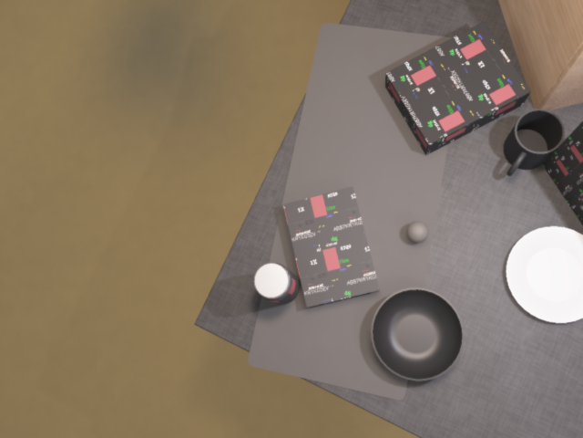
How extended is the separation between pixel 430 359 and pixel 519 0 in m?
0.657

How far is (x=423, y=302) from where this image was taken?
104.4cm

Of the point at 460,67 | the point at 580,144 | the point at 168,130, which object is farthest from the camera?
the point at 168,130

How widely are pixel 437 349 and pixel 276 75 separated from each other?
1.329 metres

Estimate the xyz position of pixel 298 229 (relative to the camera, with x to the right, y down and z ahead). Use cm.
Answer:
(1.3, 1.9, 108.5)

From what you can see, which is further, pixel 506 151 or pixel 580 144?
pixel 506 151

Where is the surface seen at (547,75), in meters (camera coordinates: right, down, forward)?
(0.438, -0.246, 1.006)

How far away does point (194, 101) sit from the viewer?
2115 millimetres

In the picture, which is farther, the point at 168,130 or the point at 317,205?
the point at 168,130

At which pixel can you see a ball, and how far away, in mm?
[417, 232], 1044 mm

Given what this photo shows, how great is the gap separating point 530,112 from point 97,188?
1.556 meters

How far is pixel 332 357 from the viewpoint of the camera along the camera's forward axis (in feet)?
3.476

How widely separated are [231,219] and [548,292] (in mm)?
1183

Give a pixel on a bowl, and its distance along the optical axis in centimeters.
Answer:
[417, 334], 104.3 centimeters

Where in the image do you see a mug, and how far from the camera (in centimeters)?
[535, 138], 108.7 centimeters

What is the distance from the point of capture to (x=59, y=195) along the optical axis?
6.936ft

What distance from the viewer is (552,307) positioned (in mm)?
1017

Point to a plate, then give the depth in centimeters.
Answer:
[548, 274], 103.5 centimeters

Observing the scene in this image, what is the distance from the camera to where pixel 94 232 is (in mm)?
2066

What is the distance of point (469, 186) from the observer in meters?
1.090

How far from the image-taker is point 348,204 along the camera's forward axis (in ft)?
3.547
